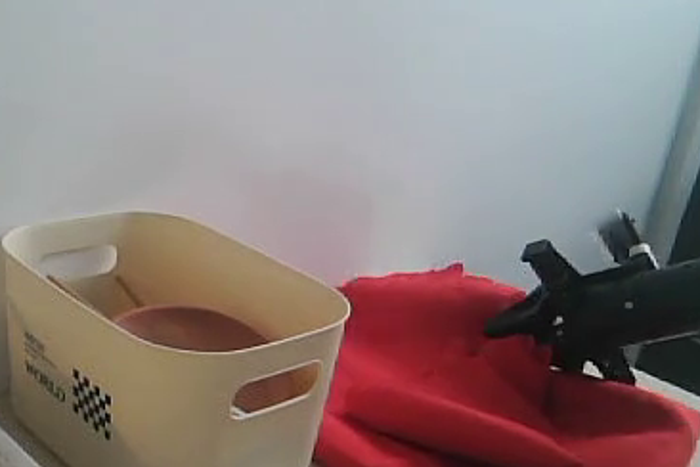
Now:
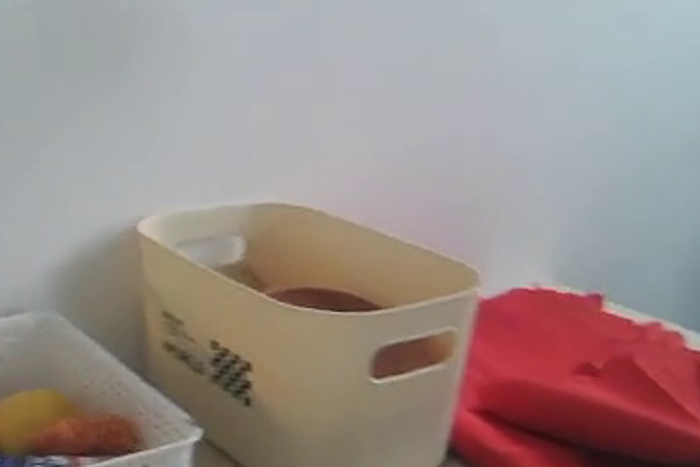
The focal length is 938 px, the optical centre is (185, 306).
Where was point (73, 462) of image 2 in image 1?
out of view
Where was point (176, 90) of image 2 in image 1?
[37, 96]
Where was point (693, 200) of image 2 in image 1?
[564, 195]
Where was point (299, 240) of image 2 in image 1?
[171, 249]
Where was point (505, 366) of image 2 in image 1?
[377, 375]
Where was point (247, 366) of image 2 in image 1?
[107, 399]
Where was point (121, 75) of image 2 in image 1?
out of view
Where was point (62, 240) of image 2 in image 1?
out of view
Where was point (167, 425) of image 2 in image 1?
out of view
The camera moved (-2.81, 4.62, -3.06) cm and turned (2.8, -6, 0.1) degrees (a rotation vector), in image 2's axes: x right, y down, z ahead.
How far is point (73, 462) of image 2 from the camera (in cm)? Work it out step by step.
Match in image 1: out of view, so can't triangulate
Depth: about 54.8 cm
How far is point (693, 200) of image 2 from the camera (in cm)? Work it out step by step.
Match in image 1: (564, 195)
Lens distortion: small
Without the rotation = (564, 195) rotated by (-2.8, 6, -0.1) degrees = (681, 236)
Shift in y = 236 - 200 = 36 px
Pixels from centre = 236 - 306 = -70 px
Depth = (focal length * move down - pixels from centre * move ahead) / shift = (938 * 4.62 - (-70) * (-3.06)) / 36 = (4333.56 - 214.2) / 36 = 4119.36 / 36 = 114.4 cm
